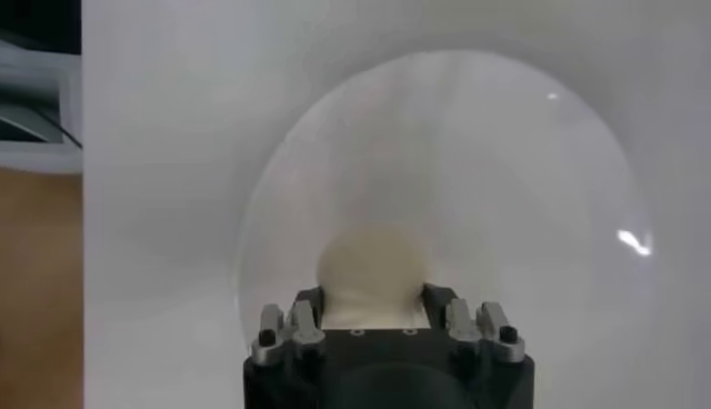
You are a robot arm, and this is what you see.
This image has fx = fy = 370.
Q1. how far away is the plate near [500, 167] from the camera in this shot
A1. The depth is 0.283 meters.

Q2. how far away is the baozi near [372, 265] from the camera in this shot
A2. The depth is 0.232 meters.

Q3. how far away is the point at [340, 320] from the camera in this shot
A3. The depth is 0.226 meters.

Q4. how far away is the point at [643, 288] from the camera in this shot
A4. The depth is 0.312 meters.

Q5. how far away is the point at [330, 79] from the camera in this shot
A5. The depth is 0.268 meters.

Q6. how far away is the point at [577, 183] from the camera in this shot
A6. The depth is 0.287 meters.

